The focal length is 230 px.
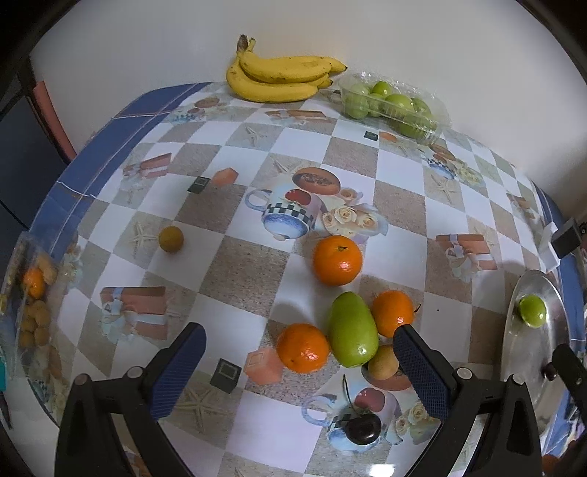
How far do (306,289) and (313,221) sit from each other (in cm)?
6.7

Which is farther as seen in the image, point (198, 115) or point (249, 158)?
point (198, 115)

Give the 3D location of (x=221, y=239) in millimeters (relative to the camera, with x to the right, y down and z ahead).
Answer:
(-72, -18, 206)

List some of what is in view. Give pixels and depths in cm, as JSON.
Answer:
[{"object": "green mango", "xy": [353, 333], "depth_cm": 14.2}, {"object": "checked tablecloth", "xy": [256, 279], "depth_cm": 19.0}, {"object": "dark cherry", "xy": [363, 428], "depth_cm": 12.3}, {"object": "small brownish fruit", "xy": [383, 363], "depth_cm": 14.4}, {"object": "small yellow-brown fruit", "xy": [171, 239], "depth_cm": 18.4}]

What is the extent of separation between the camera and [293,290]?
188 millimetres

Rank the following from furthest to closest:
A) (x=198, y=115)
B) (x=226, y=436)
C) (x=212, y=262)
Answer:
(x=198, y=115)
(x=212, y=262)
(x=226, y=436)

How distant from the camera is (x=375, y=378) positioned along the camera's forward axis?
145 mm

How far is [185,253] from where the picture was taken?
198mm

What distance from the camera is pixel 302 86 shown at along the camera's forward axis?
0.299 metres

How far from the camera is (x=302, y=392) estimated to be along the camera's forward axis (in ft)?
0.495

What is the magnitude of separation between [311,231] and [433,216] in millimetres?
148

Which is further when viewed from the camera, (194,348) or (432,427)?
(432,427)

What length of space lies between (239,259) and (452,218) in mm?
249

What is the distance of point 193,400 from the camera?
14.2 centimetres

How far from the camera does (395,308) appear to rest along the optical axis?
5.92 inches

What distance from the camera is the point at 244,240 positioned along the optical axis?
0.206m

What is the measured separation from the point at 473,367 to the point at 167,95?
0.737m

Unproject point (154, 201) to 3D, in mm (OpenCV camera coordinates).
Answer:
(-171, -68, 225)
